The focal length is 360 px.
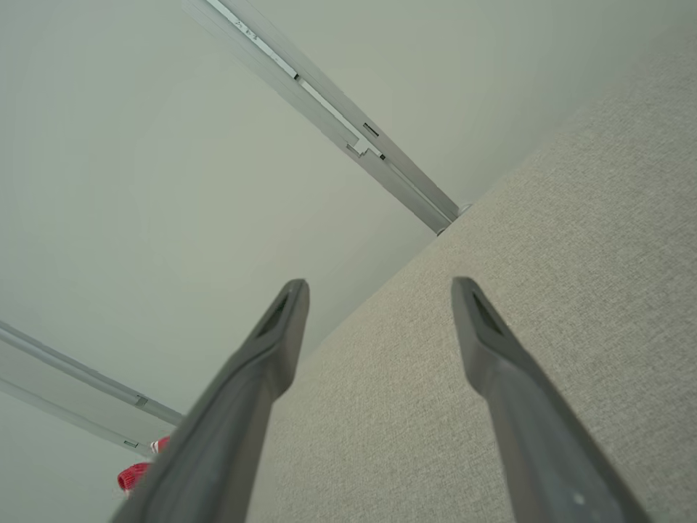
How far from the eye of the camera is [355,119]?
0.675 m

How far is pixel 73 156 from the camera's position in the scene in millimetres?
743

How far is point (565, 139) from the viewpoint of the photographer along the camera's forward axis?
37.0 centimetres

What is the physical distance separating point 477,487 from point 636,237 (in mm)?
186

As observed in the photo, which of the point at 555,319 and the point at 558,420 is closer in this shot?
the point at 558,420

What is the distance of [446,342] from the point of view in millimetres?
305

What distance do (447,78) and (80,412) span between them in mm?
1225

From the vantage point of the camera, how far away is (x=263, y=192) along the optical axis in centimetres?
75.3

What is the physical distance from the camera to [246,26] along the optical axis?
613mm

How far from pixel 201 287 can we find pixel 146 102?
41.6 centimetres

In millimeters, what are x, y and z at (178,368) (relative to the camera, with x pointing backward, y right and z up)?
(-1036, -480, -304)

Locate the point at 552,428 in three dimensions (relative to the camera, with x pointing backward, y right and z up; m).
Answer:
(-0.062, 0.037, -0.030)

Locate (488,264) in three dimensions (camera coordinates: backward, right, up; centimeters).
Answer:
(-32.5, 13.1, -0.2)

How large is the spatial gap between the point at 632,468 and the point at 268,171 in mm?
701

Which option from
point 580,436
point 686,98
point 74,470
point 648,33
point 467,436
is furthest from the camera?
point 74,470

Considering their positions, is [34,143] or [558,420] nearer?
[558,420]

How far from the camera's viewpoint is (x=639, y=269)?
8.08 inches

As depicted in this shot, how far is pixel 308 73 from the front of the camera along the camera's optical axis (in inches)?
25.30

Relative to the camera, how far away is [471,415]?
240 millimetres

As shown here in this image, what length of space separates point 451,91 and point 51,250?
962 millimetres

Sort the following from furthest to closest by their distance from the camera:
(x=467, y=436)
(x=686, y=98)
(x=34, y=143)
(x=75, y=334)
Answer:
(x=75, y=334) > (x=34, y=143) > (x=686, y=98) > (x=467, y=436)

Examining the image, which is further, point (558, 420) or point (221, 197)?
point (221, 197)

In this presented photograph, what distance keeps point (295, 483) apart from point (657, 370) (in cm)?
32.8
